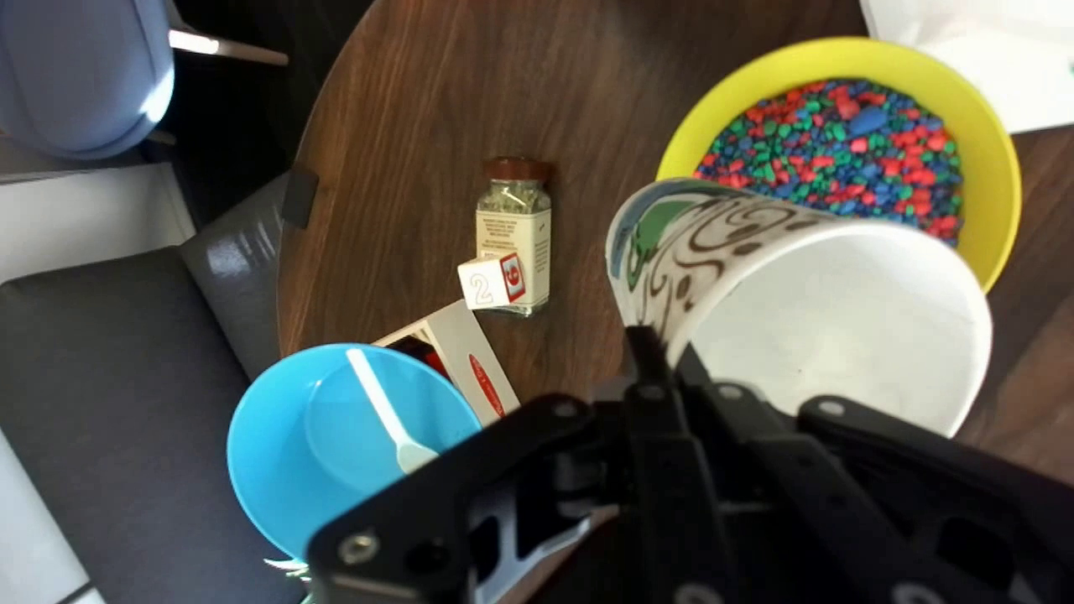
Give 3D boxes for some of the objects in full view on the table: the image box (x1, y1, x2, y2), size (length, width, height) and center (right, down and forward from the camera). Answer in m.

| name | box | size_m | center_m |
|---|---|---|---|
| glass spice jar | [476, 157, 552, 316] | [0.103, 0.045, 0.045] | [-0.012, -0.048, 0.431] |

